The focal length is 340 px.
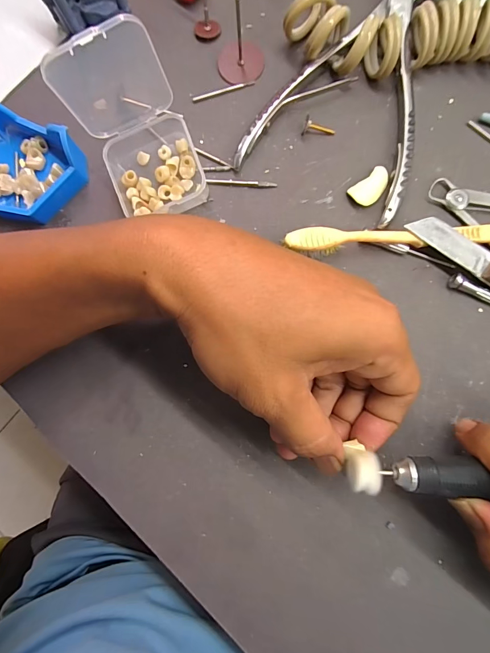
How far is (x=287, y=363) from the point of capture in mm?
138

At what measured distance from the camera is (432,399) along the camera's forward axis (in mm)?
203

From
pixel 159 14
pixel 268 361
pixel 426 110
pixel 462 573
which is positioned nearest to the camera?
pixel 268 361

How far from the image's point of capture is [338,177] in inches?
8.57

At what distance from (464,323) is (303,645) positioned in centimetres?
20.9

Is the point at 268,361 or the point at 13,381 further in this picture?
the point at 13,381

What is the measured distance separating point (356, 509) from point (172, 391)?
130 mm

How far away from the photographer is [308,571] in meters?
0.197

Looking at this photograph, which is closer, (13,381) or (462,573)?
(462,573)

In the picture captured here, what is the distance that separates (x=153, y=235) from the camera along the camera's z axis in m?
0.134

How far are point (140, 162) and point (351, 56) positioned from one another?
5.84 inches

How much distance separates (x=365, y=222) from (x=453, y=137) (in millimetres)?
80

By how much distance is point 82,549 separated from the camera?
387mm

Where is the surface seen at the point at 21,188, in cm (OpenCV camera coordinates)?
(-14.9, -9.2, 22.8)

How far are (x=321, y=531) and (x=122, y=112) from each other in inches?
11.70

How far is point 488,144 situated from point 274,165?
13.7 centimetres

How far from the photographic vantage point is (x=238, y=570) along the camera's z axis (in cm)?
20.2

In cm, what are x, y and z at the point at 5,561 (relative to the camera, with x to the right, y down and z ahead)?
(-36.5, 35.7, 52.0)

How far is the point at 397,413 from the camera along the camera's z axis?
17.7cm

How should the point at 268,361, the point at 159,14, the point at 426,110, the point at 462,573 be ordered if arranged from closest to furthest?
the point at 268,361, the point at 462,573, the point at 426,110, the point at 159,14

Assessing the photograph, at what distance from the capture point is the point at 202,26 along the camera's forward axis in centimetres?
24.0

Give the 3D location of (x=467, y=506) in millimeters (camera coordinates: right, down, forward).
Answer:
(106, 86, 163)
